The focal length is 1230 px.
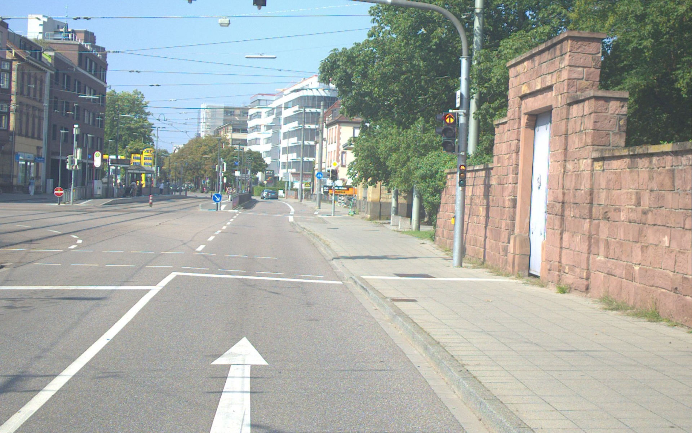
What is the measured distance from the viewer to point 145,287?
17582 millimetres

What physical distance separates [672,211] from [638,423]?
6707 mm

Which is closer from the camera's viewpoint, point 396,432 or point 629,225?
point 396,432

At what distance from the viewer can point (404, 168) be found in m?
52.7

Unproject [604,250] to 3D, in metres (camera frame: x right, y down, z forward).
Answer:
(3.57, 0.52, 16.91)

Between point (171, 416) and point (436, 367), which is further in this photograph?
point (436, 367)

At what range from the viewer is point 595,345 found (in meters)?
11.4

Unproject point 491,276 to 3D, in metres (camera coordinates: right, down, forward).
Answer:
(2.61, 1.12, 21.79)

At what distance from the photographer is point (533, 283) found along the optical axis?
20017 mm

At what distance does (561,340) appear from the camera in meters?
11.8

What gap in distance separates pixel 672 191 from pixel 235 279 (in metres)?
8.00

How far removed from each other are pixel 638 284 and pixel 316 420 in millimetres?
7923

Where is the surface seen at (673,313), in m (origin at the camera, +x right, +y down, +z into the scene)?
(3.68, 1.12, 13.77)

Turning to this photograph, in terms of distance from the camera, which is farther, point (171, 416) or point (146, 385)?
point (146, 385)

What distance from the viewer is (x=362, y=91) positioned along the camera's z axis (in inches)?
1495

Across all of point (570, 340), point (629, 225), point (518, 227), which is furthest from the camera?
point (518, 227)

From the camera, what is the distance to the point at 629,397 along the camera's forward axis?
867cm

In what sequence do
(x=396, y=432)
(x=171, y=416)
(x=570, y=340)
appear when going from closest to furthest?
1. (x=396, y=432)
2. (x=171, y=416)
3. (x=570, y=340)

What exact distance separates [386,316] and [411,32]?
20583 mm

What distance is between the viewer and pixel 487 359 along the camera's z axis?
10342mm

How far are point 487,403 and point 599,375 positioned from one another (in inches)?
65.9

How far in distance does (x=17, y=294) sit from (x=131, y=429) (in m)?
9.21

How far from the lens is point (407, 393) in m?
9.31
